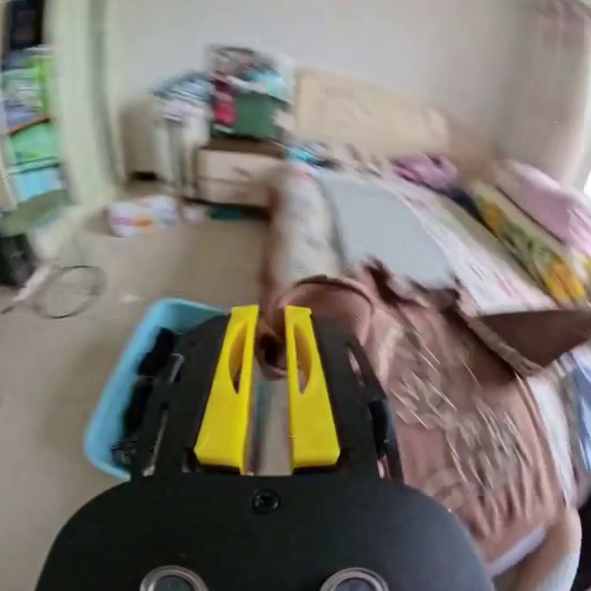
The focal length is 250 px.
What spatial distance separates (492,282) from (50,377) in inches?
76.01

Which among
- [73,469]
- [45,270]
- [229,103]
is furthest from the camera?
[229,103]

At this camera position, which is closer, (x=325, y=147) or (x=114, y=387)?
(x=114, y=387)

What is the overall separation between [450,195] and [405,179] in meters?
0.420

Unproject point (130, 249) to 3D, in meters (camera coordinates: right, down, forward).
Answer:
(-1.018, -0.294, 1.343)

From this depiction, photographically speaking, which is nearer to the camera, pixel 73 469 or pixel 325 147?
pixel 73 469

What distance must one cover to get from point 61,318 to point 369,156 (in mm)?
2127

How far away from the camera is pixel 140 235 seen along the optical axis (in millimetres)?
1453

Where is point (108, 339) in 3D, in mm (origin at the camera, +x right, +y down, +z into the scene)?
(-818, 191, 909)

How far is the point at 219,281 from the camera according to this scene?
1.284 m

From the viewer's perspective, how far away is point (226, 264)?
4.554 ft

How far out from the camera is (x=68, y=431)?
0.587 metres

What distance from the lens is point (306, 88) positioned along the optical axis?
1.540 meters

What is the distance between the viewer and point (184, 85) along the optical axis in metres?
1.186

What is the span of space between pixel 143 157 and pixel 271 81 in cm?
132.7

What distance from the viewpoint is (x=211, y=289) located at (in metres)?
1.237

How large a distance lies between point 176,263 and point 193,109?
1028 mm

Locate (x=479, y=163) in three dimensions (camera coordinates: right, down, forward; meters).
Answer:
(1.748, -1.227, 1.837)

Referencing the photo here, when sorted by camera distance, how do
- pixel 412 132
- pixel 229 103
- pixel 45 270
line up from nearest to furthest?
pixel 45 270 → pixel 229 103 → pixel 412 132

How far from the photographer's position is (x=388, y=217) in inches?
42.95

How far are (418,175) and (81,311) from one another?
238.4 centimetres

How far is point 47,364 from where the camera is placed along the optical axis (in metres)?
0.729
